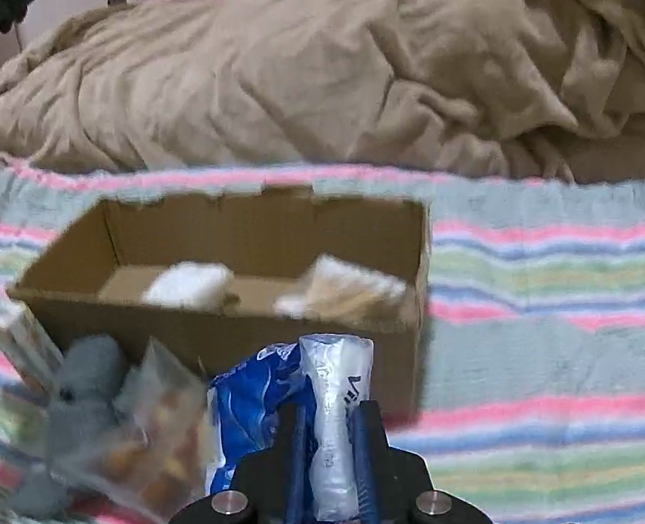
Would you say pixel <637, 124> is behind pixel <331, 249>, depth-wise, from the camera's view? Format: JSON
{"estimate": true}
Does pixel <389, 384> lie farther from the camera than pixel <231, 89>? Format: JSON
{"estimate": false}
camera distance: pixel <387, 353> less than pixel <480, 522>? Format: JSON
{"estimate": false}
From the viewpoint of this shot, is pixel <401, 384> under 0.1m away? Format: JSON
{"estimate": false}
